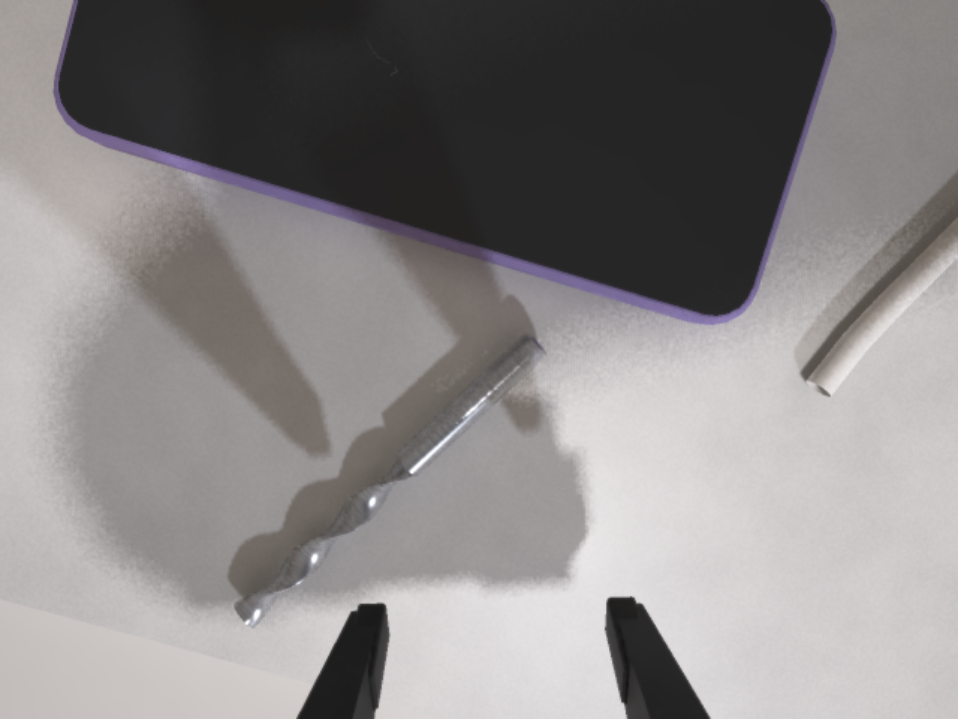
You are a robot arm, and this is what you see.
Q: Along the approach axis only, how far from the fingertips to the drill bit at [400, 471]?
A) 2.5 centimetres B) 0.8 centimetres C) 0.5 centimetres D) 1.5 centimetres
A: A
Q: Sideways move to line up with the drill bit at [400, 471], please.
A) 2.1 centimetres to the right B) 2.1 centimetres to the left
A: B
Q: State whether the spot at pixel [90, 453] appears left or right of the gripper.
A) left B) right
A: A
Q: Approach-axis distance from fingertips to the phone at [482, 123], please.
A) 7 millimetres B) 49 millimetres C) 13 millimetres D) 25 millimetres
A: B
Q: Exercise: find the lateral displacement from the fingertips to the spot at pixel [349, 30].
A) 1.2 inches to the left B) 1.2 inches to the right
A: A
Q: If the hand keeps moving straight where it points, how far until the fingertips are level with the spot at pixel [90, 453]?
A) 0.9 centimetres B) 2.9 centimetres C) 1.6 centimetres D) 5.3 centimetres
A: B
